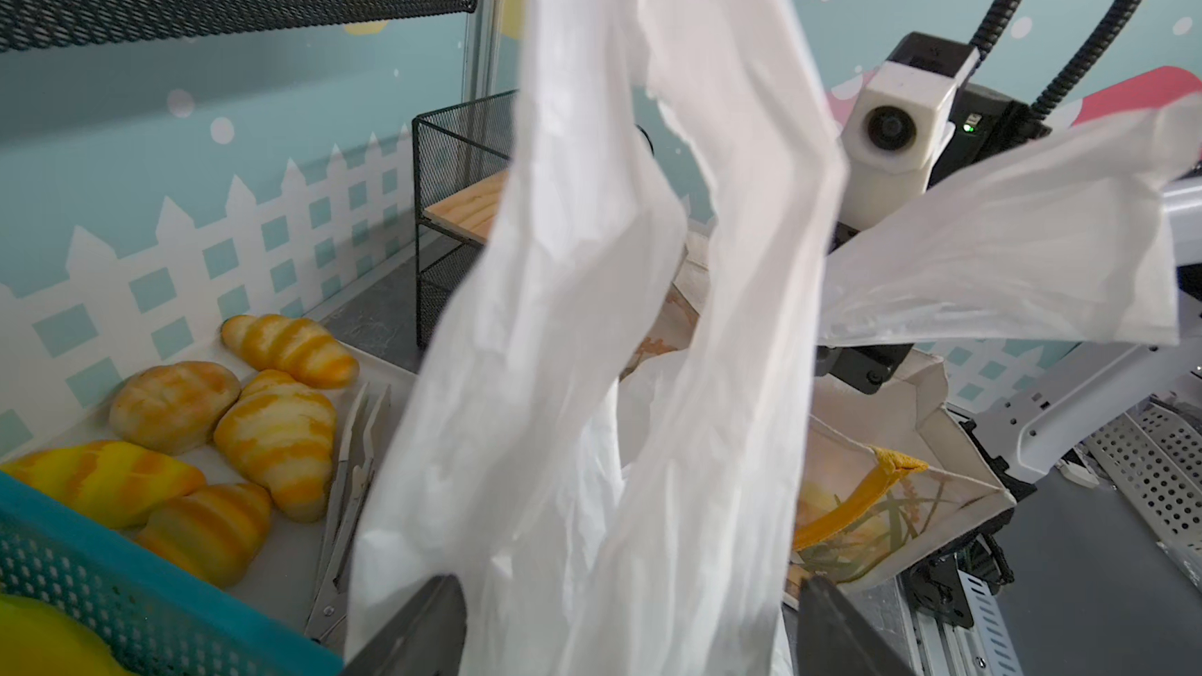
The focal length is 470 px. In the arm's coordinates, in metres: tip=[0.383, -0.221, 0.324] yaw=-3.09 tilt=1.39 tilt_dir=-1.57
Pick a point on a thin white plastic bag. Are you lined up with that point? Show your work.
Thin white plastic bag: pixel (1029, 250)
Spot straight below the gripper: below the image
Gap right in the image ≈ 0.091 m
Gap up in the image ≈ 0.064 m
Image right, in the arm's axes = (cos(yaw), sin(yaw)) = (cos(-3.09), sin(-3.09)) = (-0.999, -0.052)
Image up, in the arm's axes = (-sin(yaw), cos(yaw)) = (0.052, -0.999)
Move = gap right × image right + gap up × image up = 0.091 × (-0.999, -0.052) + 0.064 × (0.052, -0.999) = (-0.088, -0.069) m
Target = tip + move = (0.383, -0.221) + (-0.088, -0.069) = (0.295, -0.290) m
Distance to move = √((-0.088)² + (-0.069)²) = 0.112 m
Lined up (within 0.02 m)? 0.112 ≥ 0.02, so no
